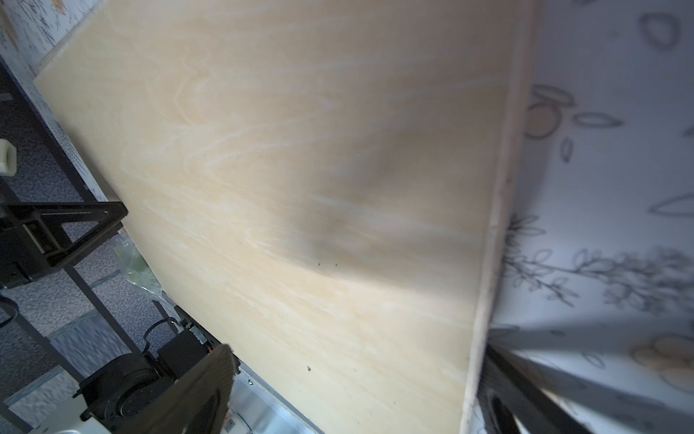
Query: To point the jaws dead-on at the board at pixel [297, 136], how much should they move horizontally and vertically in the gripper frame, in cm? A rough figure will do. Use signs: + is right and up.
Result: -2, 8
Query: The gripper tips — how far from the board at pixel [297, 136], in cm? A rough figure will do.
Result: 8
